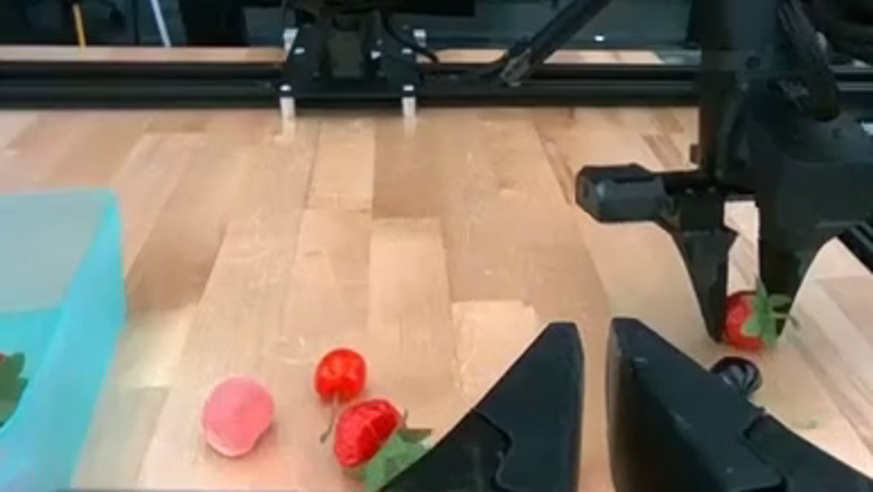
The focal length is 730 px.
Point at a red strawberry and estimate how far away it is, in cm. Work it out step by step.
Pixel: (368, 423)
Endpoints: (337, 455), (390, 402)
Apparent span = √((390 - 337)² + (455 - 402)²) = 75 px
Actual span ≈ 3.0 cm
Depth = focal length × actual span / apparent span = 730 × 3.0 / 75 = 29.2 cm
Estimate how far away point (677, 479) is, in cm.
6.9
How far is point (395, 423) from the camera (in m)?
0.309
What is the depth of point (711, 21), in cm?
36.0
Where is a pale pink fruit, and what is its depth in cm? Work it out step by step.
Pixel: (237, 414)
Endpoints: (211, 398), (263, 435)
Apparent span = √((263 - 211)² + (435 - 398)²) = 64 px
Actual span ≈ 2.7 cm
Depth = focal length × actual span / apparent span = 730 × 2.7 / 64 = 30.8 cm
